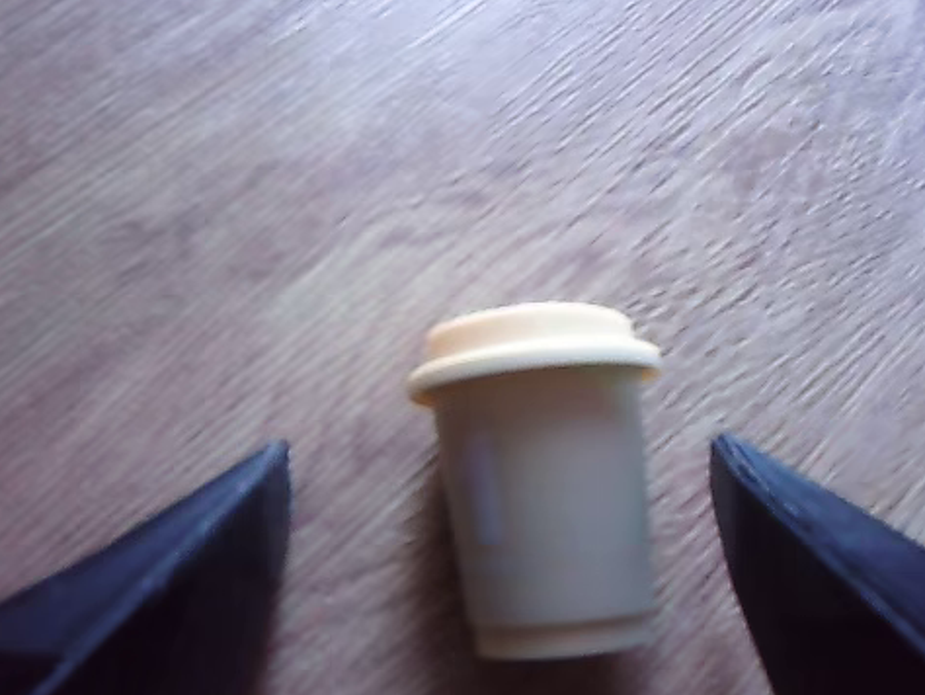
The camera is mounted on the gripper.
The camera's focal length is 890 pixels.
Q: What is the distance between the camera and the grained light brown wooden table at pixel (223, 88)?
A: Around 17.2 centimetres
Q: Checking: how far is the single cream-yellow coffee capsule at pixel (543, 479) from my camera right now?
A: Around 11.5 centimetres
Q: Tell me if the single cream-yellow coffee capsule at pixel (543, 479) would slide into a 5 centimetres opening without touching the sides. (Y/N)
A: Y
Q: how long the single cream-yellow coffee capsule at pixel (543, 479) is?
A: Around 4.5 centimetres
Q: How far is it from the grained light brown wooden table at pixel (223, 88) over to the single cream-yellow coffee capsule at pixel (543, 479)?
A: Around 10.1 centimetres
